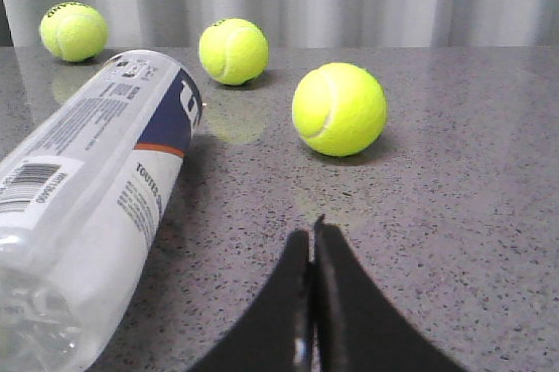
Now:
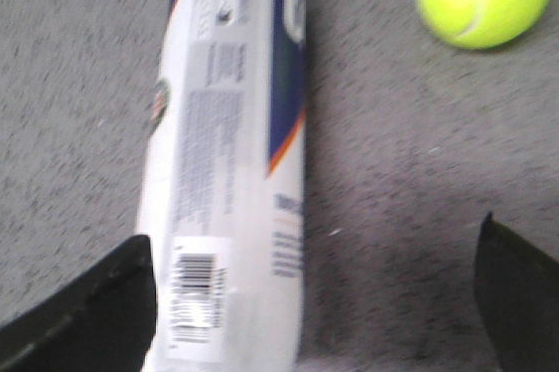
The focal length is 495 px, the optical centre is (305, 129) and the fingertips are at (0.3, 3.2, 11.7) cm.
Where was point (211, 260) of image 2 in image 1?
[54, 167]
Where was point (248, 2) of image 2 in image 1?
[151, 74]
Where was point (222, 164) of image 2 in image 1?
[94, 127]
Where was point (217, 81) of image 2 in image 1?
[108, 95]
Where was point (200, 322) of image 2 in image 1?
[23, 198]
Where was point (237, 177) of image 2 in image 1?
[104, 135]
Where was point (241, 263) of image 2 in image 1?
[84, 177]
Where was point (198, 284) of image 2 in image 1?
[34, 176]
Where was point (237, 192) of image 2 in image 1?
[100, 141]
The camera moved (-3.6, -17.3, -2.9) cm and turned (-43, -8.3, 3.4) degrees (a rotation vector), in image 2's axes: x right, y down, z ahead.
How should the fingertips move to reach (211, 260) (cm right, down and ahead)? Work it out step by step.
Same point in image 1: (54, 167)
Lens distortion: small
Without the rotation = (54, 167) rotated by (43, 8.3, -3.4) degrees = (82, -235)
Shift in y = -235 - 260 = -495 px
Pixels from centre = -235 - 129 = -364 px
Depth = (focal length × move down - pixels from centre × move ahead) / shift = (495 × (-17.3) - (-364) × (-2.9)) / (-495) = (-8563.5 - 1055.6) / (-495) = -9619.1 / (-495) = 19.4 cm
Right of the camera = (x - centre x) × depth / focal length = (211 - 305) × 19.4 / 495 = -3.7 cm
Down from the camera = (y - centre y) × depth / focal length = (260 - 129) × 19.4 / 495 = 5.1 cm
From the fingertips = (right, down, depth) - fingertips = (-3.7, 5.1, 19.4) - (0.3, 3.2, 11.7) = (-4.0, 1.9, 7.7) cm
Between the fingers? no
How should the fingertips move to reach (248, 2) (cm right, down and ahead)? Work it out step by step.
Same point in image 1: (151, 74)
Lens distortion: small
Without the rotation = (151, 74) rotated by (43, 8.3, -3.4) degrees = (156, -416)
Shift in y = -416 - 2 = -418 px
Pixels from centre = -416 - 129 = -545 px
Depth = (focal length × move down - pixels from centre × move ahead) / shift = (495 × (-17.3) - (-545) × (-2.9)) / (-418) = (-8563.5 - 1580.5) / (-418) = -10144 / (-418) = 24.3 cm
Right of the camera = (x - centre x) × depth / focal length = (248 - 305) × 24.3 / 495 = -2.8 cm
Down from the camera = (y - centre y) × depth / focal length = (2 - 129) × 24.3 / 495 = -6.2 cm
From the fingertips = (right, down, depth) - fingertips = (-2.8, -6.2, 24.3) - (0.3, 3.2, 11.7) = (-3.1, -9.4, 12.6) cm
Between the fingers? no
